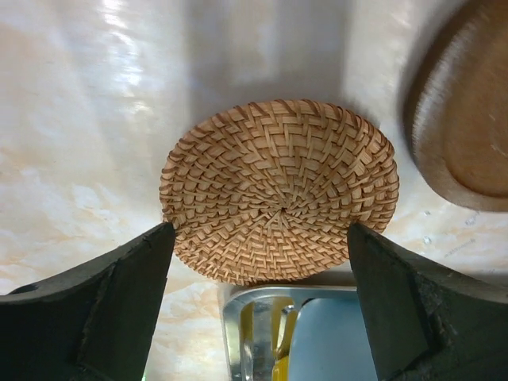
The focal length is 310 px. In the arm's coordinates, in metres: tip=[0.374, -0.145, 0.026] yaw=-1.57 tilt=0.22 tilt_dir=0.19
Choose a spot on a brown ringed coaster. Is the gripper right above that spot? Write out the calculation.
Brown ringed coaster: at (469, 118)
Spot straight below the gripper: (260, 230)
Gap right in the picture ≈ 0.077 m
Gap up in the picture ≈ 0.057 m
Picture right, in the arm's axes = (cos(yaw), sin(yaw)) = (cos(-1.57), sin(-1.57)) = (0.001, -1.000)
Picture up, in the arm's axes = (-sin(yaw), cos(yaw)) = (1.000, 0.001)
Move = gap right * picture right + gap up * picture up = 0.077 * (0.001, -1.000) + 0.057 * (1.000, 0.001) = (0.057, -0.077) m
Goal = tip + move = (0.374, -0.145) + (0.057, -0.077) = (0.431, -0.222) m
Length of the move = sqrt(0.057^2 + (-0.077)^2) = 0.096 m
Lined up (within 0.02 m)? 0.096 >= 0.02, so no
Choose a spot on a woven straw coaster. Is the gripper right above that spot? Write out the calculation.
Woven straw coaster: at (278, 190)
Spot straight below the gripper: (260, 230)
Gap right in the picture ≈ 0.008 m
Gap up in the picture ≈ 0.024 m
Picture right, in the arm's axes = (cos(yaw), sin(yaw)) = (cos(-1.57), sin(-1.57)) = (0.001, -1.000)
Picture up, in the arm's axes = (-sin(yaw), cos(yaw)) = (1.000, 0.001)
Move = gap right * picture right + gap up * picture up = 0.008 * (0.001, -1.000) + 0.024 * (1.000, 0.001) = (0.024, -0.008) m
Goal = tip + move = (0.374, -0.145) + (0.024, -0.008) = (0.398, -0.153) m
Length of the move = sqrt(0.024^2 + (-0.008)^2) = 0.025 m
Lined up (within 0.02 m)? 0.025 >= 0.02, so no
